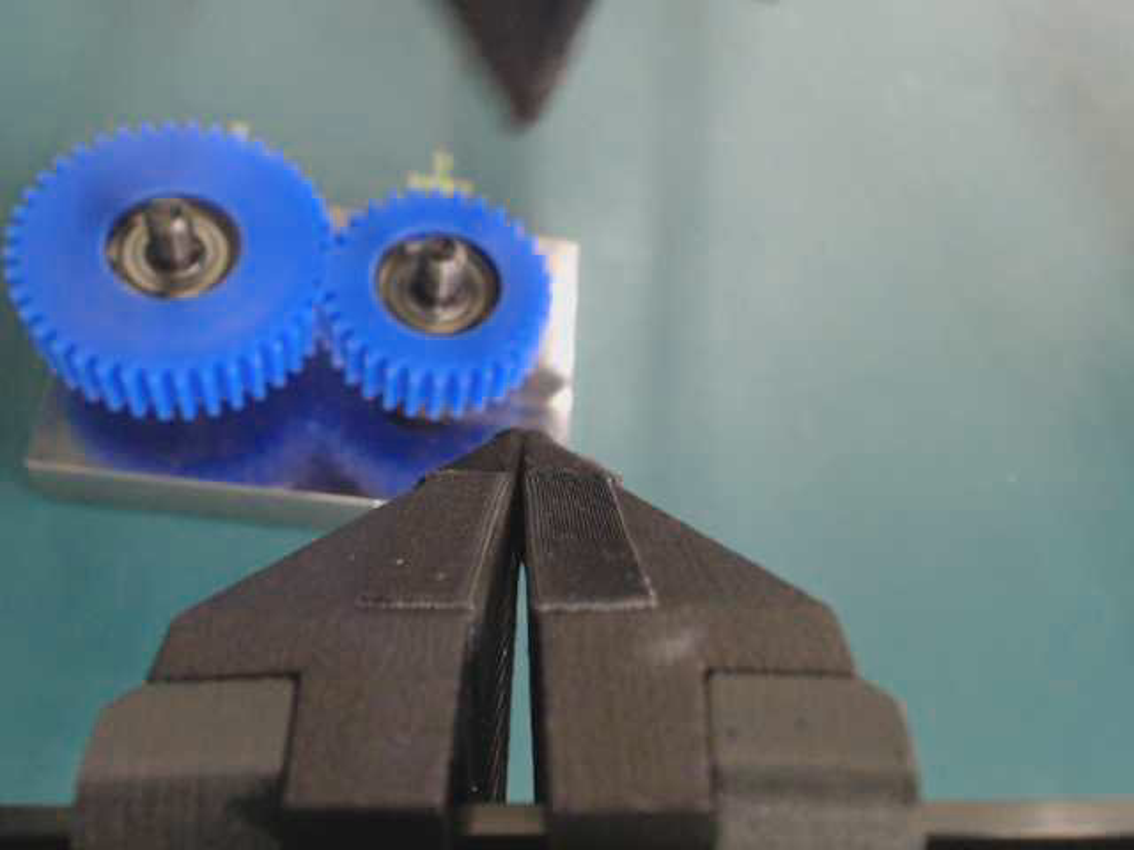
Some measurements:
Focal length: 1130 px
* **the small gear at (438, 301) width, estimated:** 0.059 m
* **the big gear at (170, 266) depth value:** 0.289 m
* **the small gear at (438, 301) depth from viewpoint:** 0.296 m
